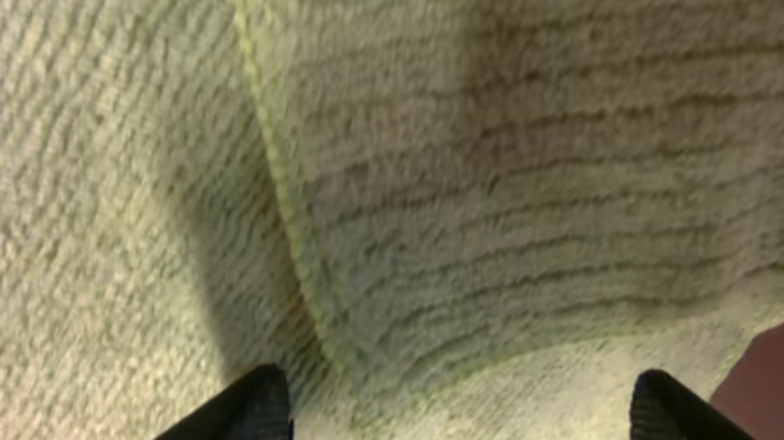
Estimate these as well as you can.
forward gap from the gripper tips along the gripper's axis to the cloth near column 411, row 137 - 0.009 m
the cloth lateral displacement relative to the gripper - Left: 0.006 m
vertical aim offset for the cloth, gripper frame - Up: 0.044 m
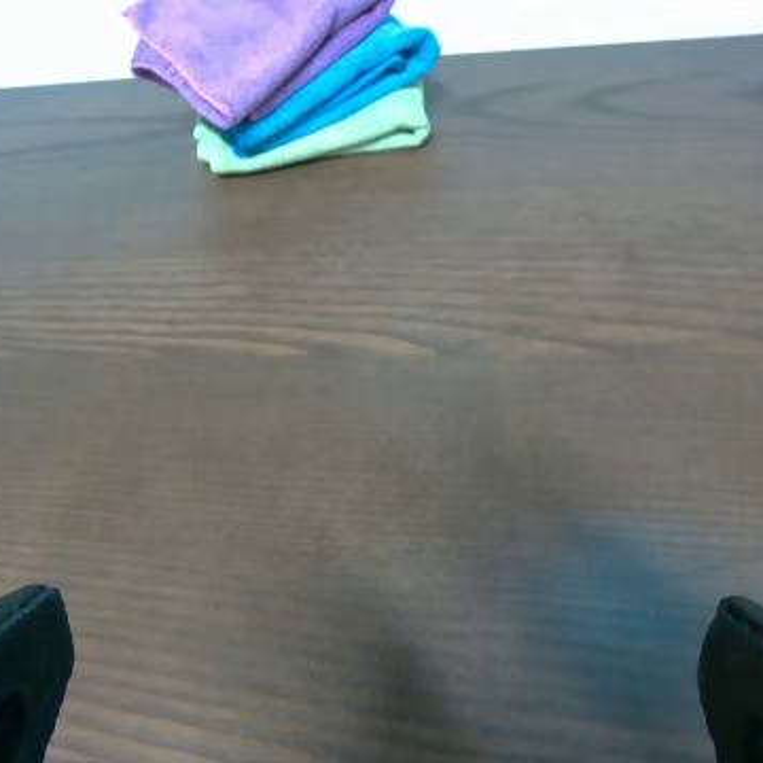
forward gap from the gripper tips along the gripper's axis to the blue cloth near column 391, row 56 - 0.418 m
the blue cloth lateral displacement relative to the gripper - Right: 0.006 m
vertical aim offset for the blue cloth, gripper frame - Up: 0.067 m
